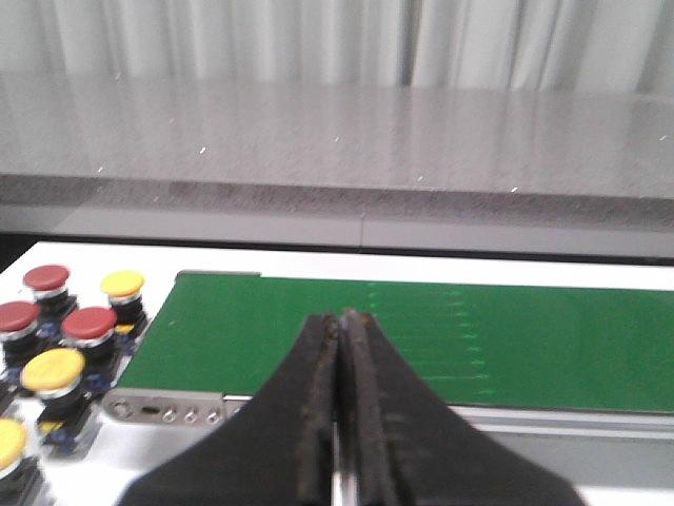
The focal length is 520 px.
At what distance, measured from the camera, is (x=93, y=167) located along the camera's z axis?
63.6 centimetres

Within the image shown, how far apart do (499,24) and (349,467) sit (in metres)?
1.16

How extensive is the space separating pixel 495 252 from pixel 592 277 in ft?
0.37

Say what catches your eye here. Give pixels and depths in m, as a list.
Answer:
- white table [85, 258]: 0.630 m

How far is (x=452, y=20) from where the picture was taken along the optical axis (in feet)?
3.61

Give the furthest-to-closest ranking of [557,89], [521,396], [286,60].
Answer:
[557,89] → [286,60] → [521,396]

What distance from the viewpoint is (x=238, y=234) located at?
659 millimetres

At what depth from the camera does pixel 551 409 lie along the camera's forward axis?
34.0cm

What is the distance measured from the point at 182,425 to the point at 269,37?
88.6 centimetres

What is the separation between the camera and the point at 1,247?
0.68 metres

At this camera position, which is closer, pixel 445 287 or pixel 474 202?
pixel 445 287

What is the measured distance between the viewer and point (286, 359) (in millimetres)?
96

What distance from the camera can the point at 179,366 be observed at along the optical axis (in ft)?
1.21

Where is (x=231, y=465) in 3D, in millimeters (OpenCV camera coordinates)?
(-12, 27, 61)

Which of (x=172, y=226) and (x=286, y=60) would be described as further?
(x=286, y=60)

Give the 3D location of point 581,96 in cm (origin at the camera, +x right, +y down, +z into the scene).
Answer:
(52.1, -28.4, 111.2)

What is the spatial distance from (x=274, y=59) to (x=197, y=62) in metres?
0.16

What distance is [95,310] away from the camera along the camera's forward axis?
1.356 ft
